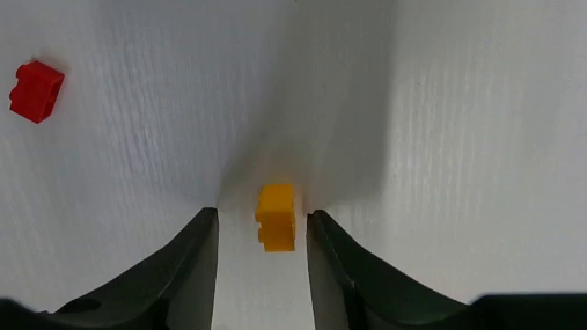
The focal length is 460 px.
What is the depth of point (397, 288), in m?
0.082
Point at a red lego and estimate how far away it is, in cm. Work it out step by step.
Position in the image: (36, 90)
Opposite edges: (25, 117), (45, 62)
Apparent span = √((45 − 25)² + (117 − 62)²) = 59 px
True span ≈ 1.8 cm
Depth = focal length × true span ÷ apparent span = 460 × 1.8 ÷ 59 = 14.0 cm
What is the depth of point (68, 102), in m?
0.143
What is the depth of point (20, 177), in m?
0.156
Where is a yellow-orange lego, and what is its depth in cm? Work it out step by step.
Position in the image: (276, 214)
Opposite edges: (274, 184), (274, 251)
Apparent span = 251 − 184 = 67 px
True span ≈ 2.2 cm
Depth = focal length × true span ÷ apparent span = 460 × 2.2 ÷ 67 = 15.1 cm
